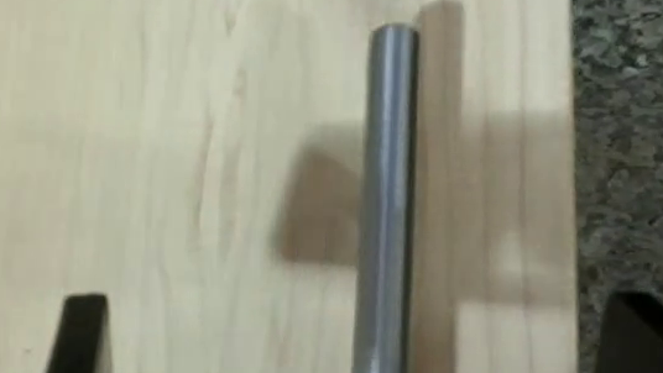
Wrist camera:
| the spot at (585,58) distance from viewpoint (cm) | 58.6 |
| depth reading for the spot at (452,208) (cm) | 23.1 |
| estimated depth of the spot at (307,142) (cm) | 24.0 |
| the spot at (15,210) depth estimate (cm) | 23.5 |
